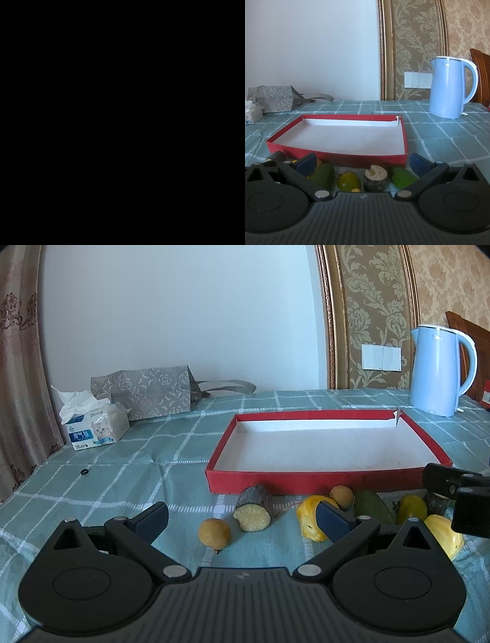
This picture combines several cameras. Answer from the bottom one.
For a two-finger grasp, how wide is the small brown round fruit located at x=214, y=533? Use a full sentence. For the small brown round fruit located at x=214, y=533, the width is 0.031 metres.
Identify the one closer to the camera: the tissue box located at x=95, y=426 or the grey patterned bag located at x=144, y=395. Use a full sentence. Of the tissue box located at x=95, y=426 and the grey patterned bag located at x=144, y=395, the shallower in depth is the tissue box.
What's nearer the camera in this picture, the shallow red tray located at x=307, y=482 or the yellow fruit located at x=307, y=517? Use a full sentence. Comparing the shallow red tray located at x=307, y=482 with the yellow fruit located at x=307, y=517, the nearer to the camera is the yellow fruit.
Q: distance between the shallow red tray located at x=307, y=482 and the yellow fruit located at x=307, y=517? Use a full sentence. Measured in 3D, the distance from the shallow red tray located at x=307, y=482 to the yellow fruit located at x=307, y=517 is 0.051 metres.
